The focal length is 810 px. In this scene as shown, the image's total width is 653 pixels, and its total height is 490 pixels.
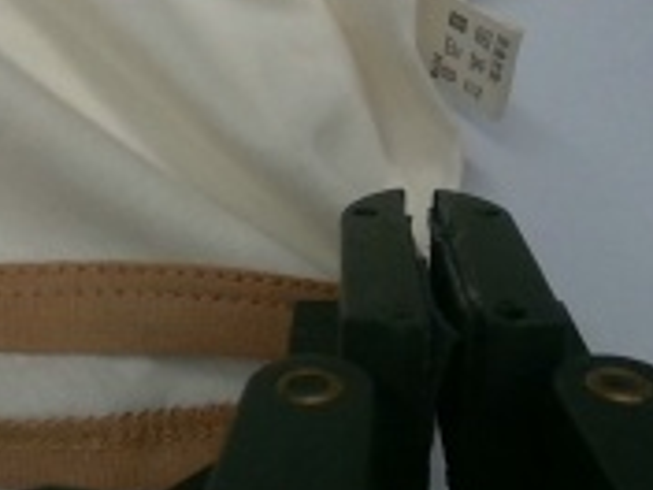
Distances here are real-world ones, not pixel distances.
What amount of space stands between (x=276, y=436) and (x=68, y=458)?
47 mm

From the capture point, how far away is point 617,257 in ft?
0.431

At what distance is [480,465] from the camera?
0.080m

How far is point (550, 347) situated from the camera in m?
0.075

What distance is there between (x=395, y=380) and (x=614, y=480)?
23 mm

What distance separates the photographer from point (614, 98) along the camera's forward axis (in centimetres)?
14.1

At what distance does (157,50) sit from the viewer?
0.122 meters

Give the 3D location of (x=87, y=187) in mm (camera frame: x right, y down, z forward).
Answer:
(-32, -8, 110)

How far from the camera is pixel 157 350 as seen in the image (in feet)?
0.350

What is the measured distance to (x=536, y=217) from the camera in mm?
131

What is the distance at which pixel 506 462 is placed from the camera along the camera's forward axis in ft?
0.259

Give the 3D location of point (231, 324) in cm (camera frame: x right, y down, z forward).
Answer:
(-1.2, 1.0, 10.6)

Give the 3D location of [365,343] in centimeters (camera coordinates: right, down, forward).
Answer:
(0.4, 0.9, 7.6)

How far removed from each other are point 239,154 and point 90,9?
0.110 ft

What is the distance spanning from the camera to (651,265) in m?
0.132

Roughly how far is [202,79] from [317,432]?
7.1cm
